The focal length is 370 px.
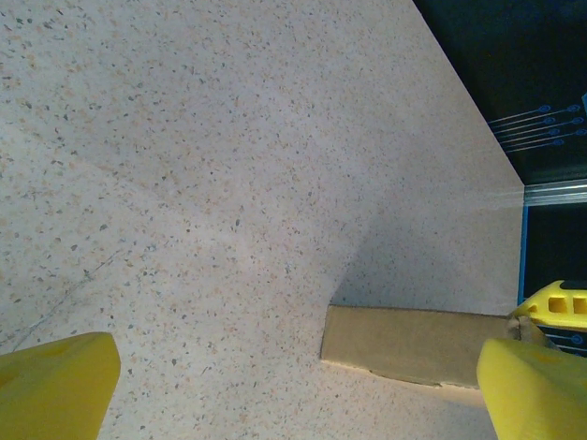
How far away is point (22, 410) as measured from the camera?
0.063 metres

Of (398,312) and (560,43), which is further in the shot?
(560,43)

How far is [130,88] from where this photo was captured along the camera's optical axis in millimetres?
226

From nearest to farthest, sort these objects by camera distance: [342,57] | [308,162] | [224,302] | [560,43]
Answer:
[224,302], [308,162], [342,57], [560,43]

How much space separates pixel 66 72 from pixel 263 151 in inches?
5.64

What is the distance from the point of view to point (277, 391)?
29.3 centimetres

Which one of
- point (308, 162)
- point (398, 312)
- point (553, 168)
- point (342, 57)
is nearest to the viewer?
point (398, 312)

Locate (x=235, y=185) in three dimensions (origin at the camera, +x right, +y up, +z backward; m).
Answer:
(-0.044, 0.026, -0.277)

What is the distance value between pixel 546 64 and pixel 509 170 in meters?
0.253

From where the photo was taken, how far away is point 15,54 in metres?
0.186

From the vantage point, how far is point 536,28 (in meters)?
0.524

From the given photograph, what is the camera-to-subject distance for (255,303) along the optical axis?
0.283 meters

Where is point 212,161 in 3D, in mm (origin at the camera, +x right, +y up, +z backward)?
(-58, 42, -264)

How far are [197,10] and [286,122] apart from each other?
10.8 cm

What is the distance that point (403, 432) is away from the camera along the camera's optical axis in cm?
41.9

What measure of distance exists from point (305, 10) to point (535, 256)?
782mm

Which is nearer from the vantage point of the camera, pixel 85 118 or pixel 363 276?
pixel 85 118

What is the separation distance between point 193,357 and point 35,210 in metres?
0.131

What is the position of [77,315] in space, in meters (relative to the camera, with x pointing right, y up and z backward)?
(-0.119, -0.053, -0.198)

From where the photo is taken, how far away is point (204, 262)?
10.04 inches

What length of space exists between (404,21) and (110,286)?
481 millimetres

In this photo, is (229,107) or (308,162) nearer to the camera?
(229,107)

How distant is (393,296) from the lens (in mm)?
423
